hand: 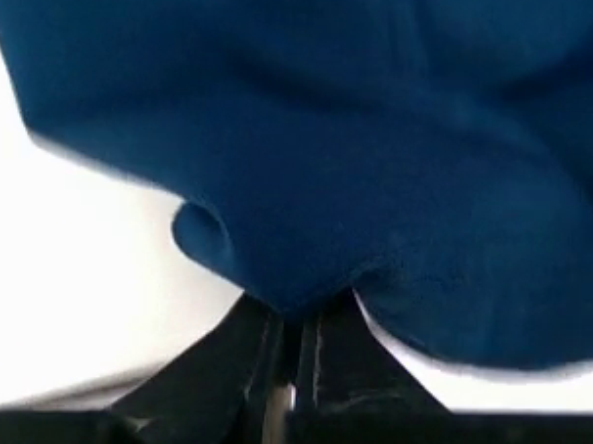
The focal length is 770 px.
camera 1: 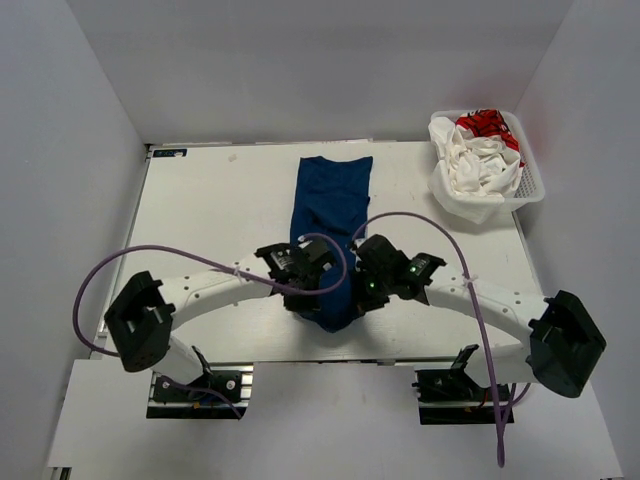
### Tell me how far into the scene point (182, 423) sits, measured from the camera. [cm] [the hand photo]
7.5

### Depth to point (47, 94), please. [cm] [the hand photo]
18.3

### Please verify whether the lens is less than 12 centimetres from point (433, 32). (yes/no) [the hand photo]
no

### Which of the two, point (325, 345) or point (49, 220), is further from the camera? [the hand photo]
point (49, 220)

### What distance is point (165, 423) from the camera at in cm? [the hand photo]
7.5

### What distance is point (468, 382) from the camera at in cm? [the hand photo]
27.7

